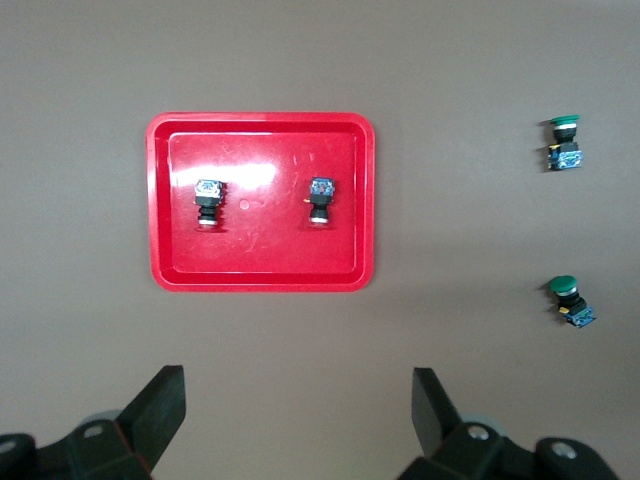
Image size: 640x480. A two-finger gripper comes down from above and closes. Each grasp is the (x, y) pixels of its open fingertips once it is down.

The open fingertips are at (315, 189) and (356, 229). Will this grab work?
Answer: No

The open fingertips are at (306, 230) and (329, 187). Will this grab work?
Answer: No

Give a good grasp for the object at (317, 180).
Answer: [[301, 201], [337, 204]]

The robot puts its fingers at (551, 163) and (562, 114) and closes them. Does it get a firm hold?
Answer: No

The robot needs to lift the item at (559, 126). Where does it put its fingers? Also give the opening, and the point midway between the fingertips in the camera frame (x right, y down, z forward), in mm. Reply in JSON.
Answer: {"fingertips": [[553, 116], [558, 174]], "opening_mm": 89, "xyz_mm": [359, -152, 593]}

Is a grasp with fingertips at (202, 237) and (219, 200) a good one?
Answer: No

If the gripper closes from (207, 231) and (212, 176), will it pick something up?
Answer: Yes

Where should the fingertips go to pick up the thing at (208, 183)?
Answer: [[192, 201], [229, 206]]

